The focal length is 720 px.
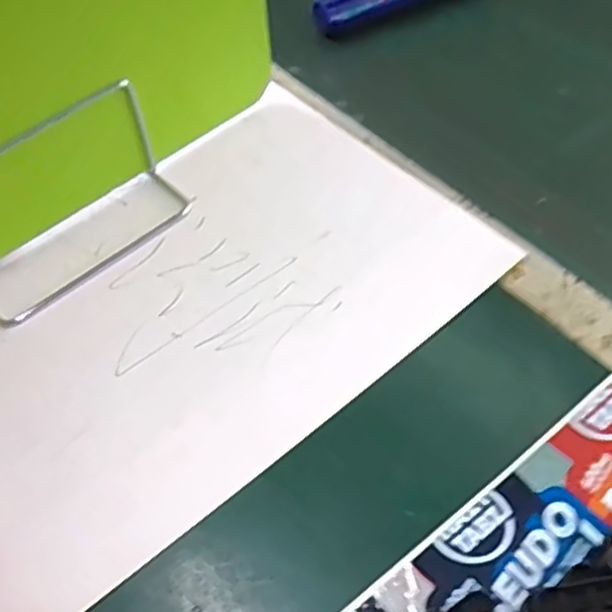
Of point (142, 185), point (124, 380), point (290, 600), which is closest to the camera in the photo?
point (290, 600)

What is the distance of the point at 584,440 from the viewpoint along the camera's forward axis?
14.39 inches

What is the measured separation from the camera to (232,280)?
46.2cm

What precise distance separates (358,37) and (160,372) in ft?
1.15

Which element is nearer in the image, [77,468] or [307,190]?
[77,468]

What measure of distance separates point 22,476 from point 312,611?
0.18m

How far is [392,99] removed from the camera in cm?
63.2

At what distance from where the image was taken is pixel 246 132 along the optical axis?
54.3 cm

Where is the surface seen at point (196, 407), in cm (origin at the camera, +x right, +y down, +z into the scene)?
(-6.3, 5.9, 40.5)

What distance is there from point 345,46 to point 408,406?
351 mm

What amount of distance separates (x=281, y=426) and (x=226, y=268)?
0.402ft

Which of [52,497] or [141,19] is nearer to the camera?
[52,497]

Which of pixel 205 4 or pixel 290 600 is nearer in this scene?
pixel 290 600

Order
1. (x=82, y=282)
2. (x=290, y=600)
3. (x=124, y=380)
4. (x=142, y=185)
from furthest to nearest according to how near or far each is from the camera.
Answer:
1. (x=142, y=185)
2. (x=82, y=282)
3. (x=124, y=380)
4. (x=290, y=600)

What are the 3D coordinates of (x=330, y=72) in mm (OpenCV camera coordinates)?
(19, -187, 622)

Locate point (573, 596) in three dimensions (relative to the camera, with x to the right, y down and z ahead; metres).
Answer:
(0.117, 0.128, 0.305)

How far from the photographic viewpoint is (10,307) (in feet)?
1.49

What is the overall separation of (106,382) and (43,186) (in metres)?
0.14

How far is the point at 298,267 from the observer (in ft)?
1.51

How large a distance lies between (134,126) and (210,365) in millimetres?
174

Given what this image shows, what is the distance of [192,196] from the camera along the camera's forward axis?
1.649ft

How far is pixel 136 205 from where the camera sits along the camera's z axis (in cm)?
50.8

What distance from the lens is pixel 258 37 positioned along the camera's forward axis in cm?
51.7
